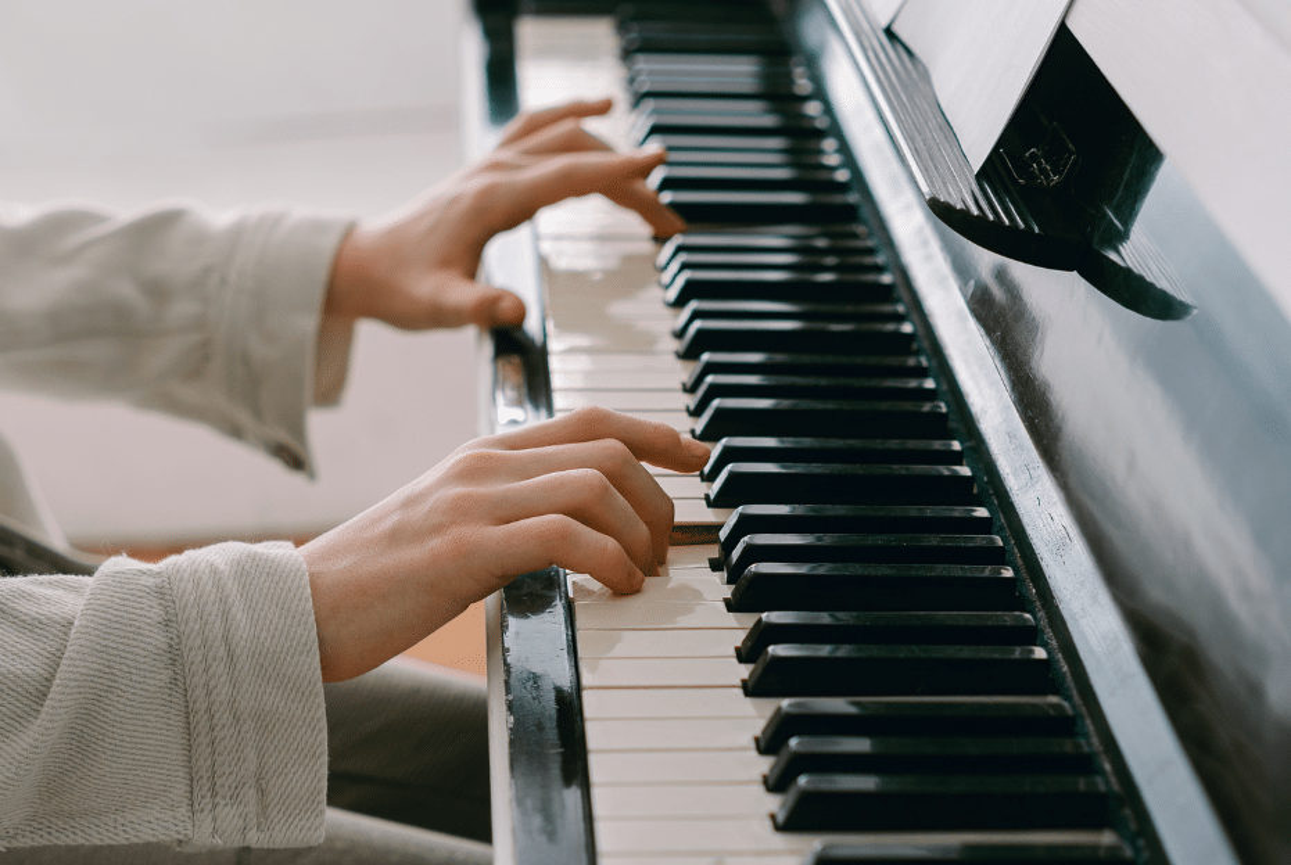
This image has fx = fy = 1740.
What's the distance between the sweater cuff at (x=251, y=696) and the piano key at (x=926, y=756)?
about 20.2 centimetres
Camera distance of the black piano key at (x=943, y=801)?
about 48.3 centimetres
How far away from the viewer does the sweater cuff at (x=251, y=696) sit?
about 52.6 centimetres
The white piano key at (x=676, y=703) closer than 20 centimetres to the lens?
no
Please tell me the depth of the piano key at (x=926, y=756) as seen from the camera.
about 49.3 centimetres
